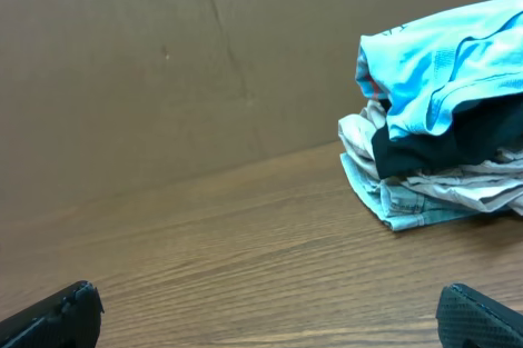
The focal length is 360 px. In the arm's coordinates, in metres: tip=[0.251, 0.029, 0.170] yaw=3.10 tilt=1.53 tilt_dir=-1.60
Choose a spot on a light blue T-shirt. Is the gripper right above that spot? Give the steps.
Light blue T-shirt: pixel (451, 60)
Spot straight below the gripper: below the image
Gap right in the image ~ 0.157 m
Gap up in the image ~ 0.258 m
Image right, in the arm's axes = (cos(yaw), sin(yaw)) = (cos(3.10), sin(3.10)) = (-0.999, 0.042)
Image up, in the arm's axes = (-sin(yaw), cos(yaw)) = (-0.042, -0.999)
Move = gap right * image right + gap up * image up = 0.157 * (-0.999, 0.042) + 0.258 * (-0.042, -0.999) = (-0.168, -0.251) m
Target = tip + move = (0.251, 0.029) + (-0.168, -0.251) = (0.083, -0.222) m
Distance to move = sqrt((-0.168)**2 + (-0.251)**2) = 0.302 m
Lined up (within 0.02 m)? 0.302 >= 0.02, so no
